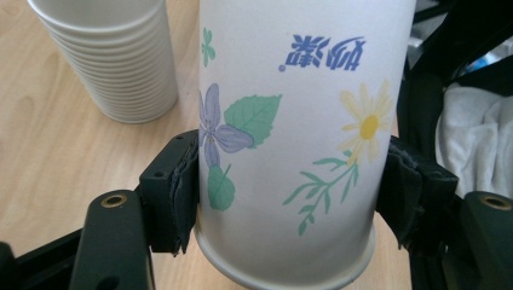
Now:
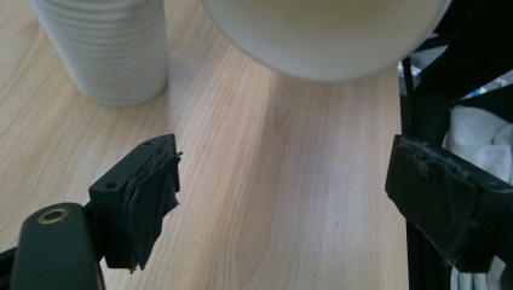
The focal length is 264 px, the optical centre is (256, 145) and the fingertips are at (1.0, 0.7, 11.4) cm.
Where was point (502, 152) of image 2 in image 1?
[490, 131]
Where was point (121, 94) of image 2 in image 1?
[139, 113]
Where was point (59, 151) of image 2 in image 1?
[95, 169]
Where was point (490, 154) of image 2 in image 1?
[479, 133]
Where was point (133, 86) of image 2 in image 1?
[150, 105]
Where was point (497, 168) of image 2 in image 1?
[485, 147]
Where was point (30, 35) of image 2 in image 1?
[53, 66]
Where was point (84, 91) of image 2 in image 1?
[107, 114]
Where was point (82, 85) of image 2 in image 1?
[106, 109]
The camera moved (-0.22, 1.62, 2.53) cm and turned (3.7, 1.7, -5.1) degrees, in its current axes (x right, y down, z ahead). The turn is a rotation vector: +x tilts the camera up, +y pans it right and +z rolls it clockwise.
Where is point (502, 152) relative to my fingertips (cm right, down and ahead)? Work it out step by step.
In image 1: (490, 131)
Lens distortion: small
Without the rotation = (490, 131) rotated by (-3.7, -1.7, 5.1) degrees = (476, 168)
Parallax in x = 476 − 502 = -26 px
Pixels from centre = 476 − 256 = 220 px
Depth = (focal length × move right − pixels from centre × move ahead) ÷ parallax = (264 × (-0.22) − 220 × 2.53) ÷ (-26) = (-58.08 − 556.6) ÷ (-26) = -614.68 ÷ (-26) = 23.6 cm
Right of the camera ≈ 22.3 cm
Down from the camera ≈ 0.7 cm
Offset = (right, down, depth) − fingertips = (22.3, 0.7, 23.6) − (1.0, 0.7, 11.4) = (21.3, 0.0, 12.2) cm
Between the fingers? no
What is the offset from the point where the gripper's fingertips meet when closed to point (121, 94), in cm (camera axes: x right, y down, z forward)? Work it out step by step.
In image 1: (139, 113)
Lens distortion: small
Without the rotation = (139, 113) rotated by (-3.7, -1.7, 5.1) degrees = (133, 119)
Parallax in y = 119 − 94 = 25 px
Pixels from centre = 119 − 145 = -26 px
Depth = (focal length × move down − pixels from centre × move ahead) ÷ parallax = (264 × 1.62 − (-26) × 2.53) ÷ 25 = (427.68 − (-65.78)) ÷ 25 = 493.46 ÷ 25 = 19.7 cm
Right of the camera = (x − centre x) × depth ÷ focal length = (121 − 256) × 19.7 ÷ 264 = -10.1 cm
Down from the camera = (y − centre y) × depth ÷ focal length = (94 − 145) × 19.7 ÷ 264 = -3.8 cm
Offset = (right, down, depth) − fingertips = (-10.1, -3.8, 19.7) − (1.0, 0.7, 11.4) = (-11.1, -4.5, 8.3) cm
Between the fingers? no
